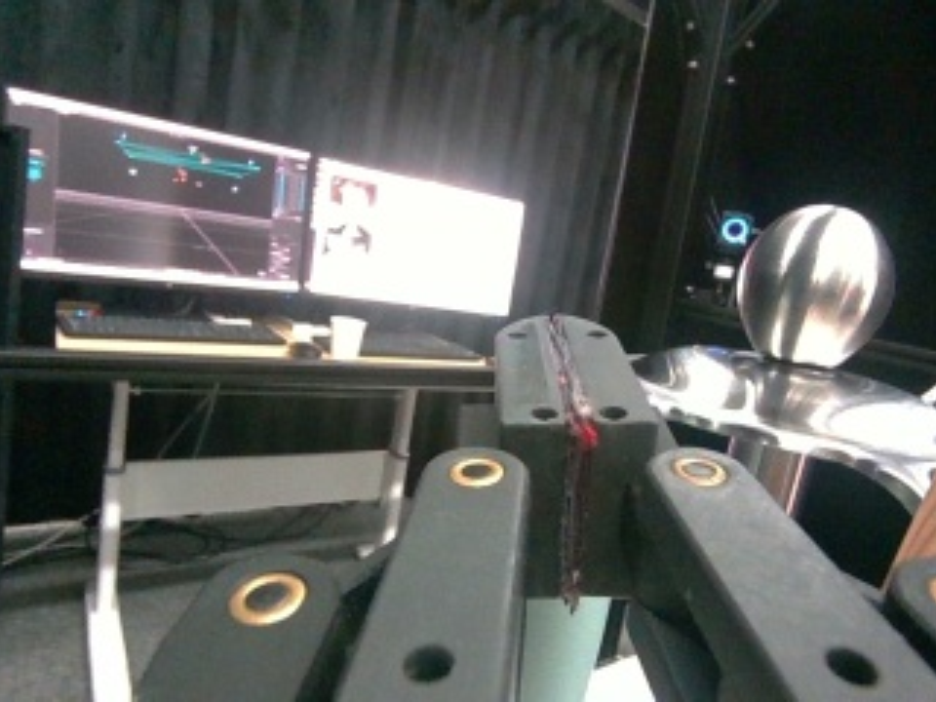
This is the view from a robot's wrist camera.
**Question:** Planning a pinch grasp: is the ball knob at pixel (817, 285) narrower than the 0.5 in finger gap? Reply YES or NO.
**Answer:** NO

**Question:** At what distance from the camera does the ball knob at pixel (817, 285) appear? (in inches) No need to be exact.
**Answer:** around 5 in

